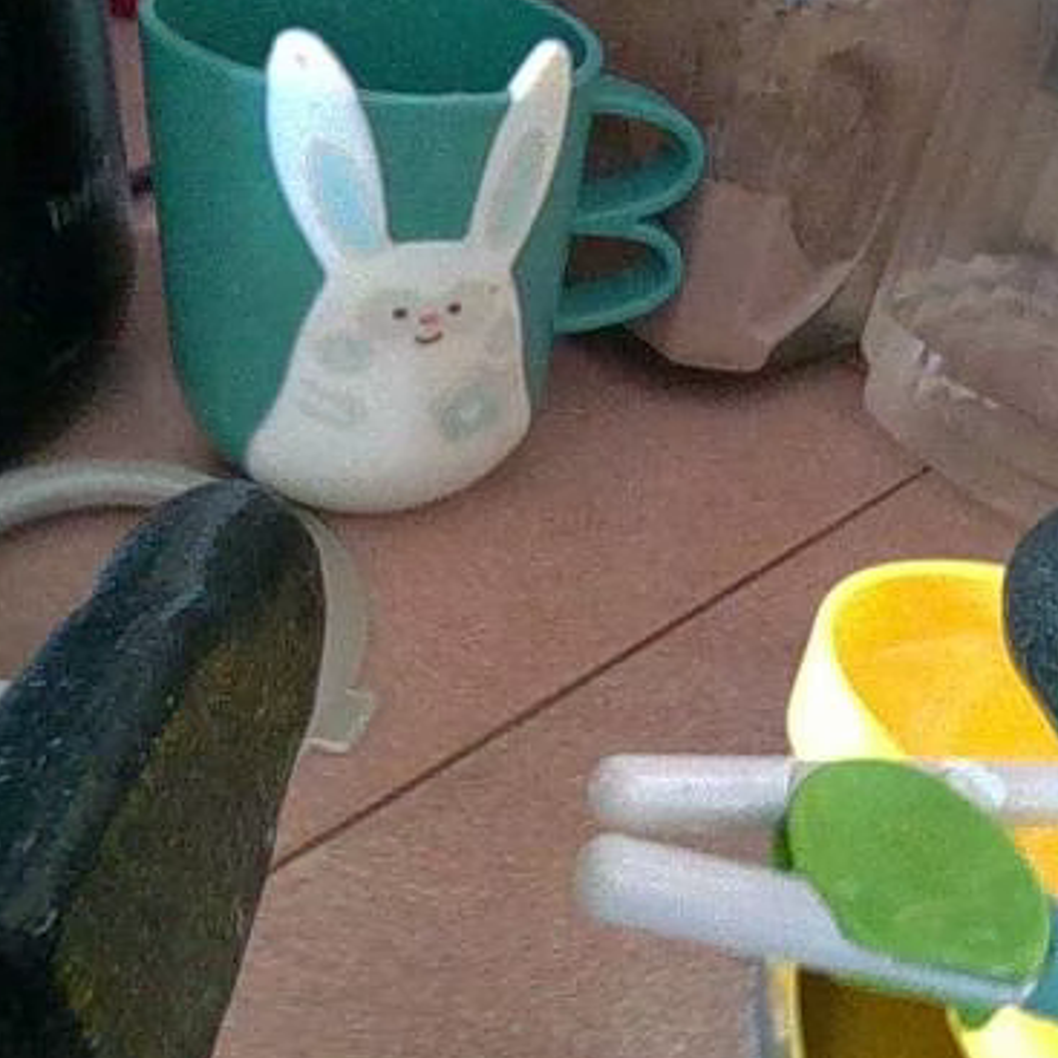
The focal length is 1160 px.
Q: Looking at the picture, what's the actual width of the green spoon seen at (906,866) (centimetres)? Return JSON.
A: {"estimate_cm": 2.6}
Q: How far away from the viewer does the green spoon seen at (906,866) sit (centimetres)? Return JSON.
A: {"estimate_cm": 11.1}
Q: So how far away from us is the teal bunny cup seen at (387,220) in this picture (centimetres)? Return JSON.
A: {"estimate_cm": 19.1}
